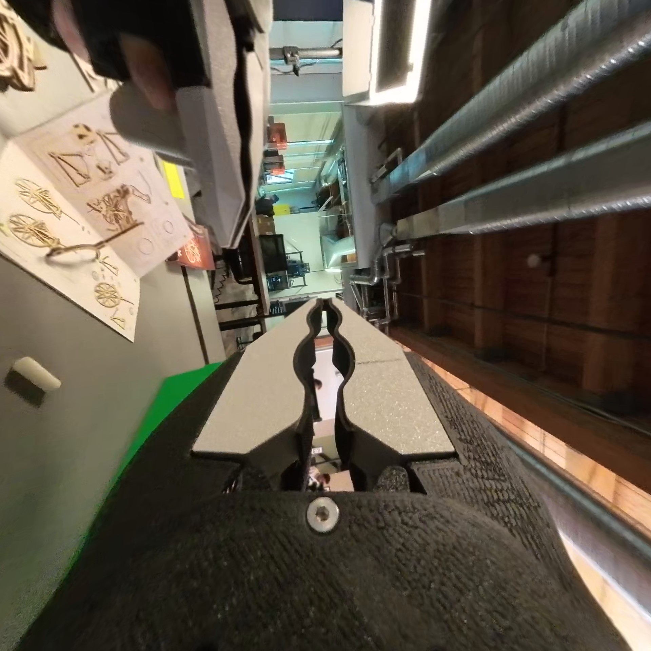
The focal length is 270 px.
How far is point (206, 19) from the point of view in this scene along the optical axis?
0.10 metres

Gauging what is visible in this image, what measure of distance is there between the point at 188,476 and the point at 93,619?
23mm

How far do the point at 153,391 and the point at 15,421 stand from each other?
164mm

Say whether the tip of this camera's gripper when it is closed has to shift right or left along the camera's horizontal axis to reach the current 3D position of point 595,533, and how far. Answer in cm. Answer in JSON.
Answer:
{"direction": "right", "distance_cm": 176.5}

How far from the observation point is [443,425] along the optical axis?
7.1 centimetres

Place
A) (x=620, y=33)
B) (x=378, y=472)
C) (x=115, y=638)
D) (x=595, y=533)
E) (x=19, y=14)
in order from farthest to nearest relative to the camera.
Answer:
(x=595, y=533) → (x=620, y=33) → (x=19, y=14) → (x=378, y=472) → (x=115, y=638)

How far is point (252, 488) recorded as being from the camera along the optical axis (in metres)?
0.06

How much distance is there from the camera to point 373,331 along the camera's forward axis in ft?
0.35

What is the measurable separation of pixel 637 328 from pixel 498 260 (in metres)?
1.41

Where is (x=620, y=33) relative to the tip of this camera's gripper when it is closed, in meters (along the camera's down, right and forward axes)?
(-1.471, 1.502, 1.237)

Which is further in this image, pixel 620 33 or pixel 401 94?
pixel 620 33

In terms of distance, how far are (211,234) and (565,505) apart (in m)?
4.52

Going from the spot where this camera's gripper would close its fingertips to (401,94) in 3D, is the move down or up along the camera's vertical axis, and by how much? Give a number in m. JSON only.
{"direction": "up", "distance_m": 0.461}

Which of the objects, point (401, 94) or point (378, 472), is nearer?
point (378, 472)

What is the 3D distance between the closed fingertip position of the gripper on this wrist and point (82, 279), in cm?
22.9

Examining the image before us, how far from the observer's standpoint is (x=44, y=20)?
0.399ft

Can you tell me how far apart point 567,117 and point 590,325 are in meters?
1.78

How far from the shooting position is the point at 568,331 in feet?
8.50

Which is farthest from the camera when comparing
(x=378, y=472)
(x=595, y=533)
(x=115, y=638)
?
(x=595, y=533)

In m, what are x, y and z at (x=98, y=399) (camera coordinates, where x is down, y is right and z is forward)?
(0.064, -0.196, 0.236)

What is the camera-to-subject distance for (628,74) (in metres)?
1.86

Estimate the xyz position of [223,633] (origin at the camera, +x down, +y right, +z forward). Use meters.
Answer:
(0.043, -0.014, 0.038)

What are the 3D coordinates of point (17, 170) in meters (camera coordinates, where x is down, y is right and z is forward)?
(-0.109, -0.218, 0.193)

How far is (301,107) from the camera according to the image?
472.1cm

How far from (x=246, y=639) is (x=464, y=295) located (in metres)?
4.47

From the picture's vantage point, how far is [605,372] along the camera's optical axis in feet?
6.99

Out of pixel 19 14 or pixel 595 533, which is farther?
pixel 595 533
